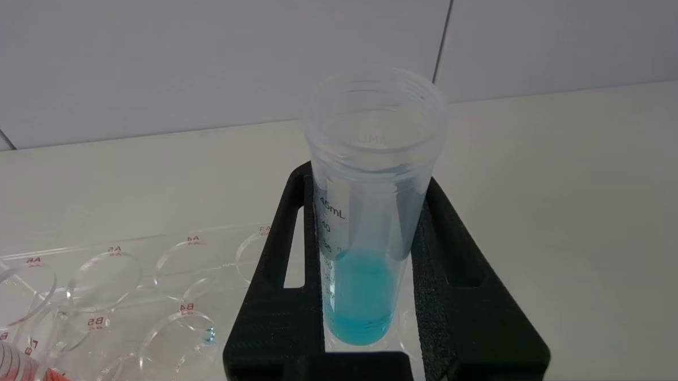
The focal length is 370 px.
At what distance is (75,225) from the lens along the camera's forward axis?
276 millimetres

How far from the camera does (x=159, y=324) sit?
0.224 meters

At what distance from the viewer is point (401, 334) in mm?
224

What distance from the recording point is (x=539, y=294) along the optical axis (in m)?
0.248

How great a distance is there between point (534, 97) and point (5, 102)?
0.506 meters

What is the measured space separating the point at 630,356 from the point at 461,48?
271mm

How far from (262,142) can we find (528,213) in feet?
0.774

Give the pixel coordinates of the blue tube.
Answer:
[370, 212]

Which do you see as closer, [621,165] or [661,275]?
[661,275]

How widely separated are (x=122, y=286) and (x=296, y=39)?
0.229 metres

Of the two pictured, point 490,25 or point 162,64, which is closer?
point 162,64

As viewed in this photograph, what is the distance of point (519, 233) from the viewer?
11.09 inches

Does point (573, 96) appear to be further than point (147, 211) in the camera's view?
Yes

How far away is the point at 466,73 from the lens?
1.210 feet

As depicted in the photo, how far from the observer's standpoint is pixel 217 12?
0.278 m

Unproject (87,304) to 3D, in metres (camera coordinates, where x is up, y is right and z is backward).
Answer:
(-0.074, -0.162, -0.232)

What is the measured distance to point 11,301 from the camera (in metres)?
0.234

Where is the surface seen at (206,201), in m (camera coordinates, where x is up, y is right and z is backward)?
(-0.009, -0.107, -0.295)
